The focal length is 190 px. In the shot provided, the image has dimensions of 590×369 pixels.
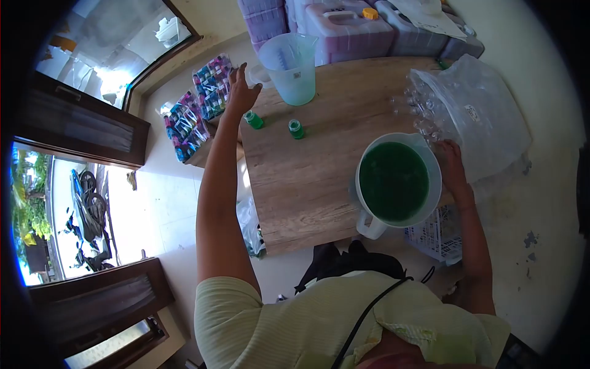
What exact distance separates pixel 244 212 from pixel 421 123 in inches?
36.58

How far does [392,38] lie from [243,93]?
1.908ft

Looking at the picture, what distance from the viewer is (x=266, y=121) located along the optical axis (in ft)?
1.972

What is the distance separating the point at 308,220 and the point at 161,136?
183.4 centimetres

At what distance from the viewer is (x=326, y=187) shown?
1.868 feet

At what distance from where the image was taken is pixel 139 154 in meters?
1.482

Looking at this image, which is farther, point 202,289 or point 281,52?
point 281,52

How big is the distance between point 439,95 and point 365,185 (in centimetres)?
44.8

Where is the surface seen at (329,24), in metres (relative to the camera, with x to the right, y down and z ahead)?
(0.091, -0.548, 0.445)

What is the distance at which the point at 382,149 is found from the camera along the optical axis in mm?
352

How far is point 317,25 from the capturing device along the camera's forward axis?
452mm

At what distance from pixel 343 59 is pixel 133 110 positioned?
2.383 metres

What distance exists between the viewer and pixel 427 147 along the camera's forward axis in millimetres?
300

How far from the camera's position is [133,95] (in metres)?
1.341

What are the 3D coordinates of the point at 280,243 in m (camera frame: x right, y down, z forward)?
(-0.065, 0.165, 0.562)

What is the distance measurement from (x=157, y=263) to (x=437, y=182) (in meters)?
2.076

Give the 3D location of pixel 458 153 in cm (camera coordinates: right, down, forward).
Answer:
(37.1, -8.5, 32.9)

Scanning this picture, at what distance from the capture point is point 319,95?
0.586 metres

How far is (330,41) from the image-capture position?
47.7 cm

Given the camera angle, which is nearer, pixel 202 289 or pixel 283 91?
pixel 202 289
